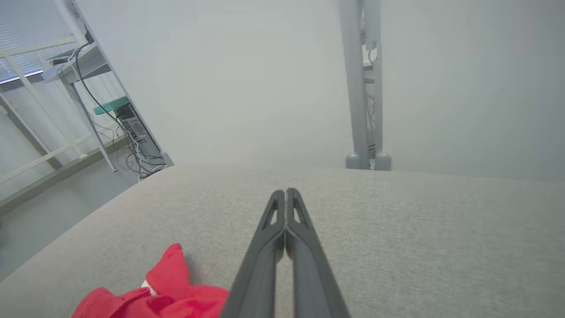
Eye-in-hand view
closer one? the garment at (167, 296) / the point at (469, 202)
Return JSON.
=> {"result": "garment at (167, 296)"}
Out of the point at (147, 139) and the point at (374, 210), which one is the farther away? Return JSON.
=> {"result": "point at (147, 139)"}
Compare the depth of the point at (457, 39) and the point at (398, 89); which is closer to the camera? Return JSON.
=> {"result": "point at (457, 39)"}
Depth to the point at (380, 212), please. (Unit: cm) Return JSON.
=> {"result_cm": 24.2}
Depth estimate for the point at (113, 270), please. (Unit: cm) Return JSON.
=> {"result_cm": 28.7}
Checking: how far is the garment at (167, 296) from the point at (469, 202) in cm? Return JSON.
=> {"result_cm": 30.9}
